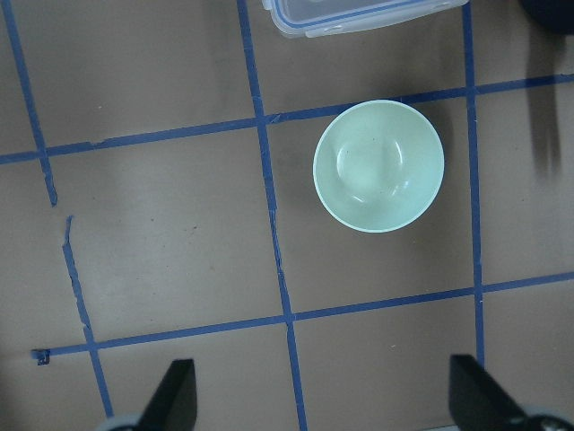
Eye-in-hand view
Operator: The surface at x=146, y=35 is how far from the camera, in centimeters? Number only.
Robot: 44.7
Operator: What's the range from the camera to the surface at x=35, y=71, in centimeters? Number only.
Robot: 45.1
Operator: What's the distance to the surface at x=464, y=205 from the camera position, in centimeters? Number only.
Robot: 49.9
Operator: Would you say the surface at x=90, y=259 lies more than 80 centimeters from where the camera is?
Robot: no
